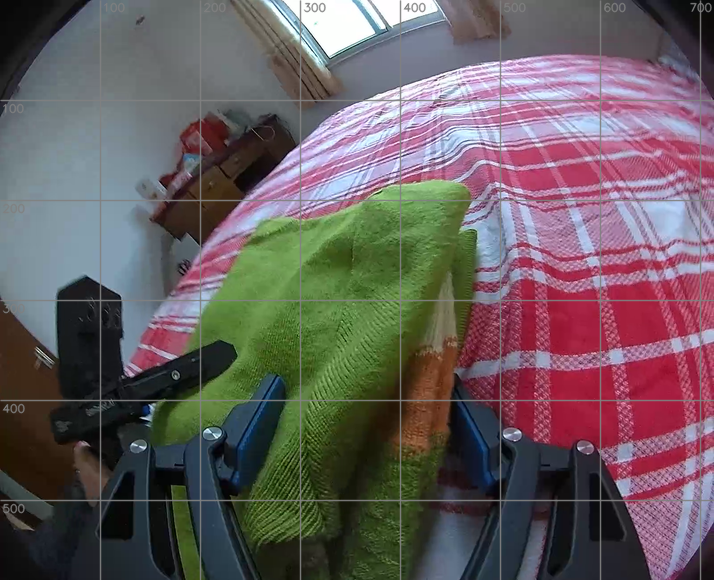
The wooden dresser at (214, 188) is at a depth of 1.408 metres.
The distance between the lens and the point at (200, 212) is 1.369 metres.
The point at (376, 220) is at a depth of 0.123 metres.
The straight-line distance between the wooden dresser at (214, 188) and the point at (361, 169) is 1.525 metres.
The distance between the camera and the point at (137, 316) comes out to 1.425 metres.
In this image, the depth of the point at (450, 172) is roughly 0.204 metres.
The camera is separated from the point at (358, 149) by 0.389 metres.
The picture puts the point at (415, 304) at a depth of 0.094 metres.
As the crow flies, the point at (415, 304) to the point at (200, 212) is 1.698 metres.
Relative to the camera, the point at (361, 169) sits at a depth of 0.313 metres.
